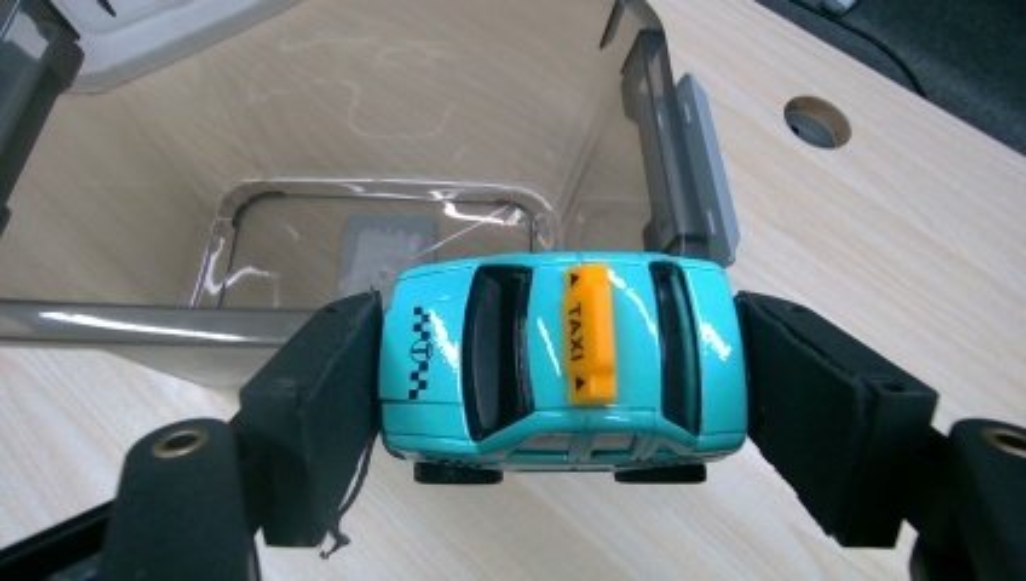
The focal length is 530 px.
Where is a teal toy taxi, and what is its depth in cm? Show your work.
Position in the image: (565, 357)
Edges: (380, 369), (743, 365)
Apparent size = √((743 − 380)² + (369 − 365)²) = 363 px
True size ≈ 5.8 cm
Distance = focal length × true size / apparent size = 530 × 5.8 / 363 = 8.5 cm
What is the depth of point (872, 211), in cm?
34.8
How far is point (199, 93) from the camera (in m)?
0.331
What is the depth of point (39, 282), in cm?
26.8
